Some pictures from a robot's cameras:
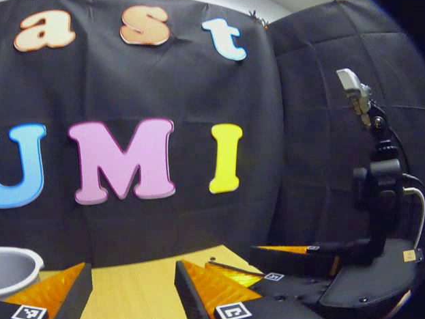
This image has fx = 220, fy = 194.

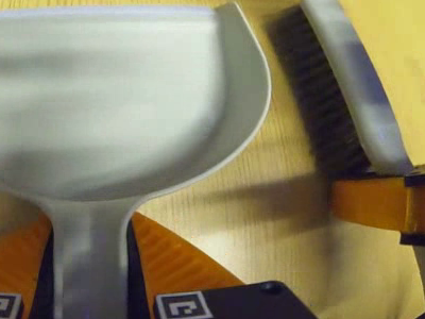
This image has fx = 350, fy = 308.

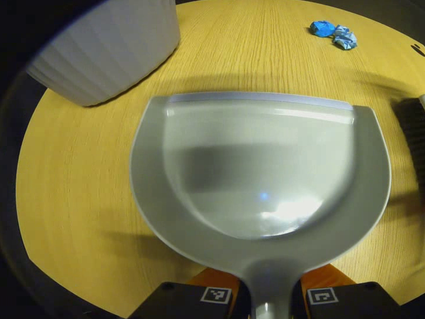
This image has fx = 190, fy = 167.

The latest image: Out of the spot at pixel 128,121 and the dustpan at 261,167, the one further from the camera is the spot at pixel 128,121.
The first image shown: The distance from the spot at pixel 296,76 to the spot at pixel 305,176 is 37.1 centimetres.
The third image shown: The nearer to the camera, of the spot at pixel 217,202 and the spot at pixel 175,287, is the spot at pixel 175,287.
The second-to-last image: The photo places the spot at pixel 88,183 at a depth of 14.5 centimetres.
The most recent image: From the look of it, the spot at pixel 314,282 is 6.7 centimetres from the camera.
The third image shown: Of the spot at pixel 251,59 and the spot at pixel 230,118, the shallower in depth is the spot at pixel 230,118.
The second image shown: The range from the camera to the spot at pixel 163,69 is 16.3 centimetres.
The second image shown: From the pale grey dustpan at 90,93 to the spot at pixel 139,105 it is 2.4 centimetres.
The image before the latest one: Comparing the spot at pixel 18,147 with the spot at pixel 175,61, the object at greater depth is the spot at pixel 175,61.
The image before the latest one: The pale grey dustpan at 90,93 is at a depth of 14.9 centimetres.
